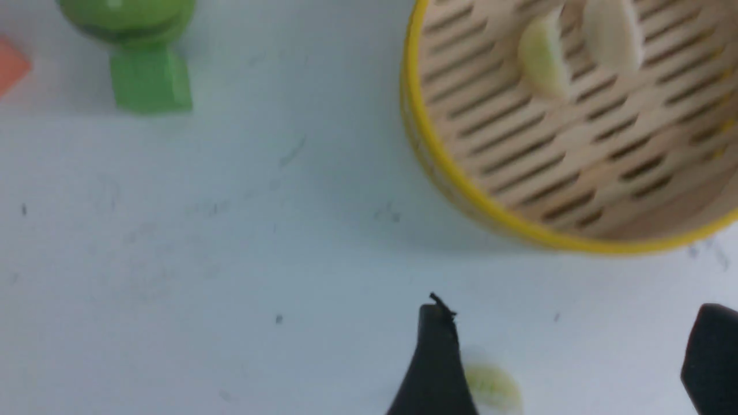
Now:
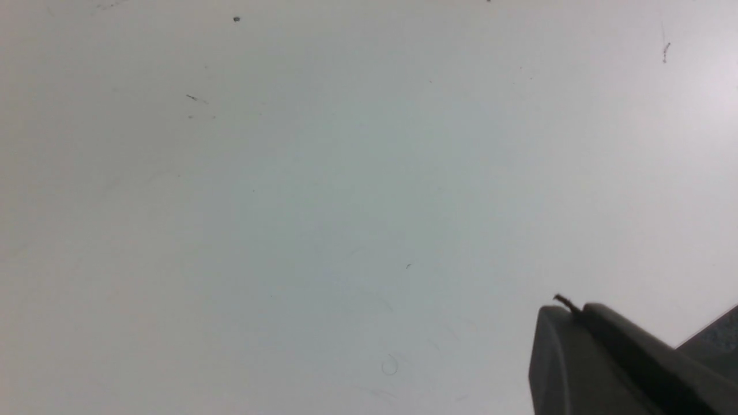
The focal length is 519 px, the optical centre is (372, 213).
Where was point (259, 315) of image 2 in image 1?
out of view
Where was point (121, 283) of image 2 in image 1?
out of view
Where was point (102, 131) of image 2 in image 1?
out of view
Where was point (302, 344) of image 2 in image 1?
out of view
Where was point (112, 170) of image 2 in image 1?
out of view
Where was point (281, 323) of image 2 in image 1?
out of view
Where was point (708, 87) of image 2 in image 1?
out of view
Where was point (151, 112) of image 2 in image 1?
out of view
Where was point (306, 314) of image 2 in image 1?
out of view
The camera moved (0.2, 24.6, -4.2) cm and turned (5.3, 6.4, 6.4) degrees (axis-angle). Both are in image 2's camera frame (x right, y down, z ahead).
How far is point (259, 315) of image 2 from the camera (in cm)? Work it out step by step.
In image 1: out of view, so can't triangulate
Estimated depth ≈ 33.0 cm
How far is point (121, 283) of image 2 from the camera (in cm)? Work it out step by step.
In image 1: out of view, so can't triangulate
Estimated depth ≈ 32.1 cm
